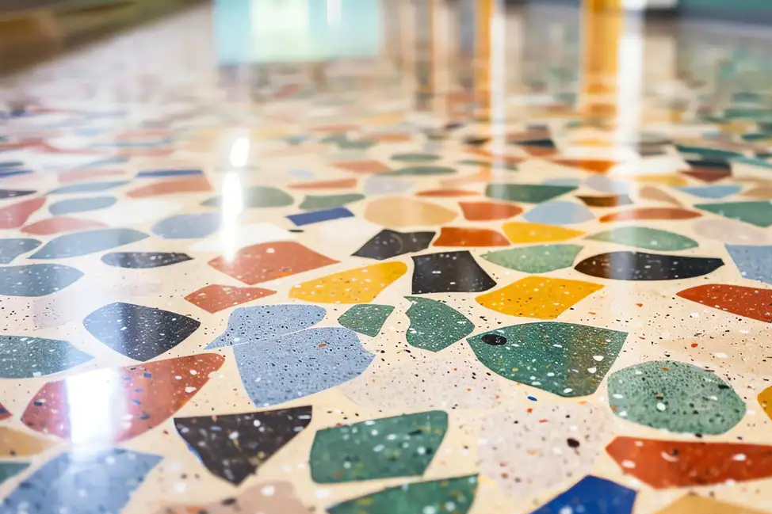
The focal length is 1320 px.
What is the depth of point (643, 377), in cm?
49.8
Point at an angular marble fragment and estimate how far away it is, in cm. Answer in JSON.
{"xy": [118, 399], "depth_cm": 48.4}
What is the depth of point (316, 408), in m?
0.479
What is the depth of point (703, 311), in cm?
55.6
